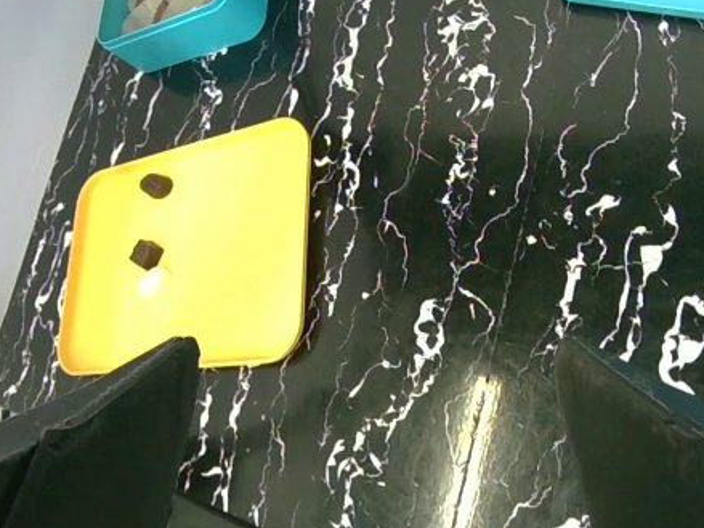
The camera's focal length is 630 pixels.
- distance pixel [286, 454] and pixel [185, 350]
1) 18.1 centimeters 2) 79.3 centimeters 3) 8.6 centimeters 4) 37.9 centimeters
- 4)
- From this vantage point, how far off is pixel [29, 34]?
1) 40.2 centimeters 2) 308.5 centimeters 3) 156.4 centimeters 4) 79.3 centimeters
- 4)
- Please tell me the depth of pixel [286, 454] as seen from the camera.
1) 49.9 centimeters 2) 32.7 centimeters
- 1)
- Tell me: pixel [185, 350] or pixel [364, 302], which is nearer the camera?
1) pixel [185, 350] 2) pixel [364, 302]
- 1)
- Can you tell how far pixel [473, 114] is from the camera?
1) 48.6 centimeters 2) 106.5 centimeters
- 1)
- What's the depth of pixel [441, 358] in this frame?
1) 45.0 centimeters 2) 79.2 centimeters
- 1)
